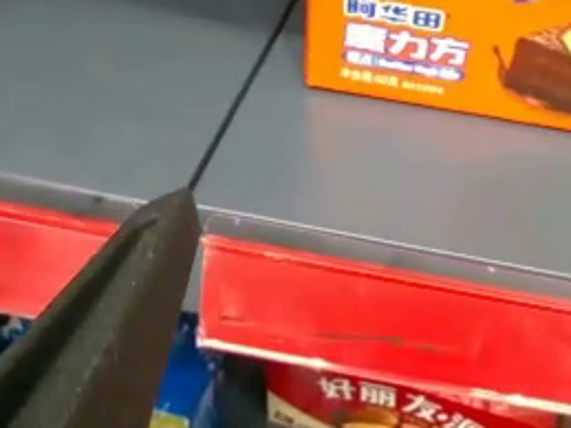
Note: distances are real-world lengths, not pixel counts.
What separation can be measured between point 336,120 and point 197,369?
329mm

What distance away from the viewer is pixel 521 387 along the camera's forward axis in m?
0.247

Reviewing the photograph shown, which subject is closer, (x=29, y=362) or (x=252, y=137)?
(x=29, y=362)

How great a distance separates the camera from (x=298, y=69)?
32.8 centimetres

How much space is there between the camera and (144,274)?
4.15 inches

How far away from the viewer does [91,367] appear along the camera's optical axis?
0.089 metres

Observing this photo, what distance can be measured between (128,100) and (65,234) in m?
0.068

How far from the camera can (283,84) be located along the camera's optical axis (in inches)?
12.56

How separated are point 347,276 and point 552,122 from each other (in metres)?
0.119

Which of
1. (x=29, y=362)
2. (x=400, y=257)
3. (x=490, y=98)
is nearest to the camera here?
(x=29, y=362)

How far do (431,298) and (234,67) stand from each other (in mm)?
145

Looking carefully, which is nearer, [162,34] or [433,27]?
[433,27]

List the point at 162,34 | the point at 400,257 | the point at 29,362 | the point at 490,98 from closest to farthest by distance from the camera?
the point at 29,362, the point at 400,257, the point at 490,98, the point at 162,34

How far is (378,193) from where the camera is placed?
26.9cm

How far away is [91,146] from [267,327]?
95 millimetres

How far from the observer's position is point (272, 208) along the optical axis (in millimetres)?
264

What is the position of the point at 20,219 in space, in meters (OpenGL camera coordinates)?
(-0.089, -0.002, -0.273)

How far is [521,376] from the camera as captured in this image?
24.6cm

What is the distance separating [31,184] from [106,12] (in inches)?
4.72

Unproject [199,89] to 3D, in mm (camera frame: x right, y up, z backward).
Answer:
(-34, 52, -316)

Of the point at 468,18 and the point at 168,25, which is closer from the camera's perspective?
the point at 468,18

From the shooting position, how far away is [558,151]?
287 mm

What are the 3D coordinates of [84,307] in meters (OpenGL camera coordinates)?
(-0.025, -0.012, -0.098)
